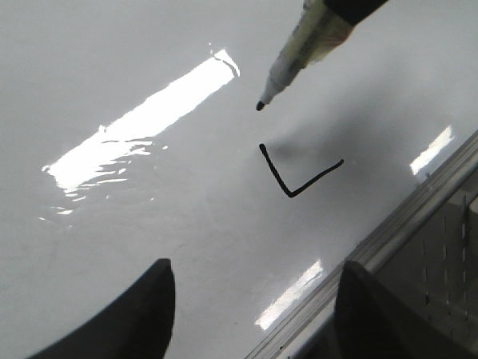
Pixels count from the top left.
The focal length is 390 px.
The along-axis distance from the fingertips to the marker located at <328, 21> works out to 11.1 centimeters.
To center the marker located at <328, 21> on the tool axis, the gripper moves 3.7 centimeters to the right and 7.4 centimeters up.
